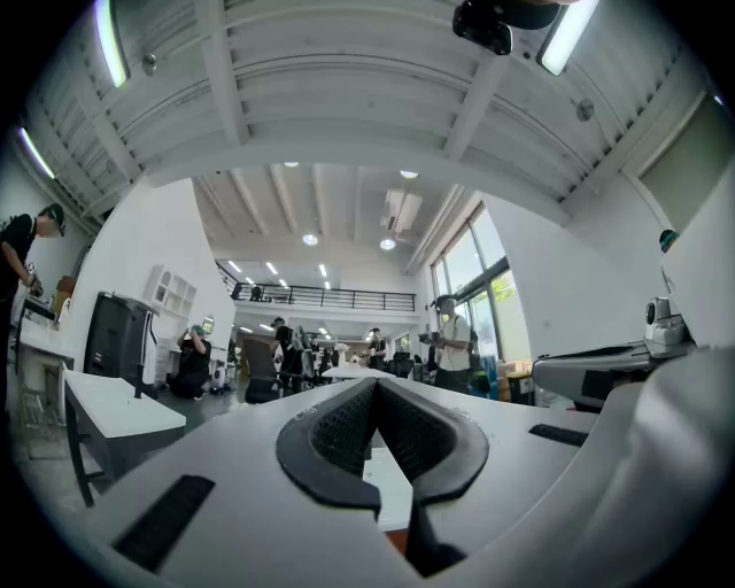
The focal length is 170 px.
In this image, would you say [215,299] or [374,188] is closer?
[215,299]

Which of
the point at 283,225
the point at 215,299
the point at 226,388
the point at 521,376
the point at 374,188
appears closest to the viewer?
the point at 521,376

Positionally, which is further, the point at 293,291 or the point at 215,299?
the point at 293,291

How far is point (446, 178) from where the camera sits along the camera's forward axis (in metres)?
1.321

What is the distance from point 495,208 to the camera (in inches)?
110.62

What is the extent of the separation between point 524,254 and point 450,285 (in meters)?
3.002

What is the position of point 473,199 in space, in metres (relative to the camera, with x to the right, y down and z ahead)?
(2.498, -2.275, 3.536)

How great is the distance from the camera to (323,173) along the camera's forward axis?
4.510 m

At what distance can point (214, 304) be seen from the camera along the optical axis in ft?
11.347

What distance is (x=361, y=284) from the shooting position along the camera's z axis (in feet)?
21.917

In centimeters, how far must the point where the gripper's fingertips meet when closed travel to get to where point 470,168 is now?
180.2

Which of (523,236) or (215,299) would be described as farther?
(215,299)

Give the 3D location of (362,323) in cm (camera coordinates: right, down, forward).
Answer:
(-30.6, 115.3, 651.4)

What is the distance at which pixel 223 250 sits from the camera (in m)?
5.824

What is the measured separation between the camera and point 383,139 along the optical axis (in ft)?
3.759

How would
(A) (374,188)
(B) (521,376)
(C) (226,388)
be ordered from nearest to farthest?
(B) (521,376), (C) (226,388), (A) (374,188)

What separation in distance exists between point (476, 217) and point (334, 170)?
4.165 metres

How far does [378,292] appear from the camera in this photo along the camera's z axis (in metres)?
6.660

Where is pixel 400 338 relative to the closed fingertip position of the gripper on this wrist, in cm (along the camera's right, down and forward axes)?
(124.6, 185.1, 699.2)

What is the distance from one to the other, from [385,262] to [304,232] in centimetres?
357.4

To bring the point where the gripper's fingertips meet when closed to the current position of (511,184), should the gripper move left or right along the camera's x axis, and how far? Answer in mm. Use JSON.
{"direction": "right", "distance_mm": 1373}

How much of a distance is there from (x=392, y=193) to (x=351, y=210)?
6.149ft

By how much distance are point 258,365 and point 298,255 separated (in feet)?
18.624

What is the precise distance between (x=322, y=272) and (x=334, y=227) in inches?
72.94

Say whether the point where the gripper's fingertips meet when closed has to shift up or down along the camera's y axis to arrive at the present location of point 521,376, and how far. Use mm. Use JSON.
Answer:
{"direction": "down", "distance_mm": 1191}

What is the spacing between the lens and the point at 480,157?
126.7cm

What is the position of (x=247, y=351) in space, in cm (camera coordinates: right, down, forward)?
(-117.9, 56.7, 141.5)
